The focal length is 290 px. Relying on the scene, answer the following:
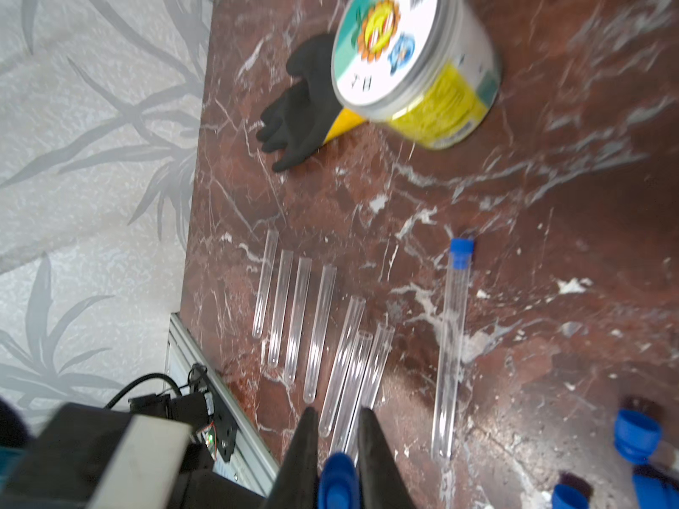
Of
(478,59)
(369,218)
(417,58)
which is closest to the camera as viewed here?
(417,58)

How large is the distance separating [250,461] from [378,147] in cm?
44.8

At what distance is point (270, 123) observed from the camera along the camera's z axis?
14.43 inches

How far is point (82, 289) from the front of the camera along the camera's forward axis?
24.08 inches

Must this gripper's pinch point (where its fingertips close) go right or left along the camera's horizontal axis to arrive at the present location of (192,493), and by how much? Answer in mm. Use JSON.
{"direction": "left", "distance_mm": 76}

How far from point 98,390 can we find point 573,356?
91.1 centimetres

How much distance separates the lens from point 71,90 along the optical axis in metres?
0.535

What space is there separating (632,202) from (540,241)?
4.4cm

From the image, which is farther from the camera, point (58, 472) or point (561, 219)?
point (561, 219)

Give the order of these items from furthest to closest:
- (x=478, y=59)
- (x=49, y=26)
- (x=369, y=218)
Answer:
1. (x=49, y=26)
2. (x=369, y=218)
3. (x=478, y=59)

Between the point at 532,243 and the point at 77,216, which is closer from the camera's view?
the point at 532,243

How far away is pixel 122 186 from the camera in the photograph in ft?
2.024

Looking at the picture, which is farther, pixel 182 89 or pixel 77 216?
pixel 182 89

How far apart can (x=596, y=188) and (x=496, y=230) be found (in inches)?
2.17

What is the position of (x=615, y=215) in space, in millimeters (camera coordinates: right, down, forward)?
(151, -20, 159)

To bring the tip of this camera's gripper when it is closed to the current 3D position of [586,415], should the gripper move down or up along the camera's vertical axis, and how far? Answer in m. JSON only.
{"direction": "down", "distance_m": 0.034}

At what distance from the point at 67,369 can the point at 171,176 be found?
1.524ft

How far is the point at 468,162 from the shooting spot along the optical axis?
21.5 cm

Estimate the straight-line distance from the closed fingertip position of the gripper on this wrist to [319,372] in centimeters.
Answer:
24.3

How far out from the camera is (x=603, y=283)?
161 mm

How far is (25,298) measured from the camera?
557mm

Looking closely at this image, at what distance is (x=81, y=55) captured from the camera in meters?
0.533

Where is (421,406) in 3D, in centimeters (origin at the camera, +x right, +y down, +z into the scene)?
(6.7, 11.6, 23.5)

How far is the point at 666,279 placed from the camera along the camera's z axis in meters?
0.145

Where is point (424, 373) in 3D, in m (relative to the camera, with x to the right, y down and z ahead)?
(0.069, 0.091, 0.235)

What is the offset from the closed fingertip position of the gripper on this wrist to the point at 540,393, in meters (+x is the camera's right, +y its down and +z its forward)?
(0.126, 0.030, 0.085)

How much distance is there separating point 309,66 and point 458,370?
12.60 inches
